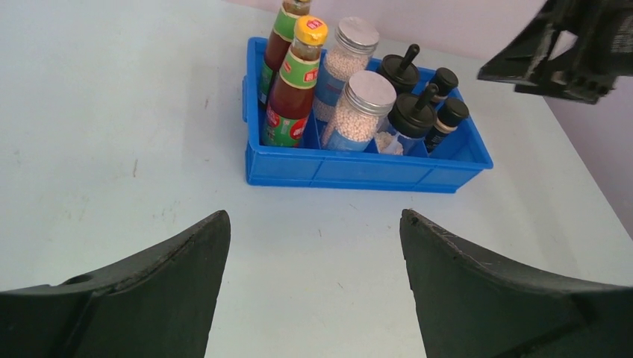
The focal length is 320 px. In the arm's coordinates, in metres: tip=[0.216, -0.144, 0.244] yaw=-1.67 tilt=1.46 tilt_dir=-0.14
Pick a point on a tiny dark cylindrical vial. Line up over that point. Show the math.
Tiny dark cylindrical vial: at (454, 113)
Spot straight below the gripper: (248, 313)
Error right in the picture ≈ 0.248 m
Error up in the picture ≈ 0.261 m
Picture right, in the arm's axes = (cos(yaw), sin(yaw)) = (cos(-1.67), sin(-1.67)) = (-0.099, -0.995)
Picture up, in the arm's axes = (-sin(yaw), cos(yaw)) = (0.995, -0.099)
Move = error right · picture right + error up · picture up = 0.248 · (-0.099, -0.995) + 0.261 · (0.995, -0.099) = (0.235, -0.273) m
New position = tip + move = (0.216, -0.144) + (0.235, -0.273) = (0.451, -0.417) m
Distance to move = √(0.235² + (-0.273)²) = 0.360 m
Lined up before moving (within 0.02 m)? 0.360 ≥ 0.02, so no
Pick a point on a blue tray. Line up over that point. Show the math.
Blue tray: at (306, 165)
Spot straight below the gripper: (248, 313)
Error right in the picture ≈ 0.046 m
Error up in the picture ≈ 0.164 m
Picture right, in the arm's axes = (cos(yaw), sin(yaw)) = (cos(-1.67), sin(-1.67)) = (-0.099, -0.995)
Picture up, in the arm's axes = (-sin(yaw), cos(yaw)) = (0.995, -0.099)
Move = error right · picture right + error up · picture up = 0.046 · (-0.099, -0.995) + 0.164 · (0.995, -0.099) = (0.159, -0.062) m
New position = tip + move = (0.216, -0.144) + (0.159, -0.062) = (0.375, -0.206) m
Distance to move = √(0.159² + (-0.062)²) = 0.171 m
Lined up before moving (within 0.02 m)? 0.171 ≥ 0.02, so no
